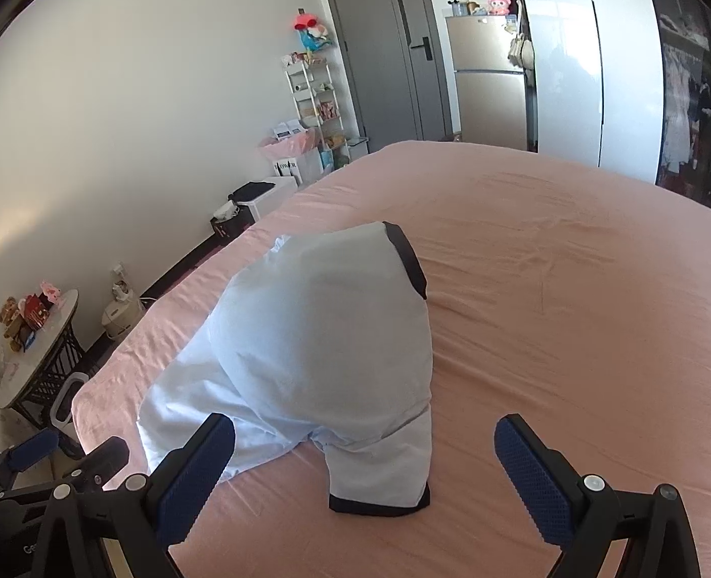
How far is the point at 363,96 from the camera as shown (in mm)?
2459

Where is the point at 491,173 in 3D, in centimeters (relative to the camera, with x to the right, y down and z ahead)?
(39.3, -35.1, 81.1)

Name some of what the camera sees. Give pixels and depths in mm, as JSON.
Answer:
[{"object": "pink bed", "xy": [595, 327], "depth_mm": 339}]

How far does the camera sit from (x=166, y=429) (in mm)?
287

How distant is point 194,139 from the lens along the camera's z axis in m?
1.583

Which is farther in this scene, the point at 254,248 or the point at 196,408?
the point at 254,248

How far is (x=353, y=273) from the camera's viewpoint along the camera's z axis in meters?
0.288

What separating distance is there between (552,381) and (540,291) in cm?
16.4

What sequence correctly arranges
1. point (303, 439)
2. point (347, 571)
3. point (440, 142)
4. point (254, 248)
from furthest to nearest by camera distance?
point (440, 142) > point (254, 248) > point (303, 439) > point (347, 571)

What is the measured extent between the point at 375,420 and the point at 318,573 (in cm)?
16.3

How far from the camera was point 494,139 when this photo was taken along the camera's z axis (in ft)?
5.648

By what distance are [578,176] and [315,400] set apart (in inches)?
38.68

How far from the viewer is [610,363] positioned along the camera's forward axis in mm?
291

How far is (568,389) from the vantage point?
28.6 cm

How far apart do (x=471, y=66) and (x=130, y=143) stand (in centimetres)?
201.4

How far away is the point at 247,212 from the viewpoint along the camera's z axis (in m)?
1.783

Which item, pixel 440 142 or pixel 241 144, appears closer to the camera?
pixel 440 142

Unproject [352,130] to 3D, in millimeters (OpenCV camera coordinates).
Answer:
(-42, -1470, 2620)
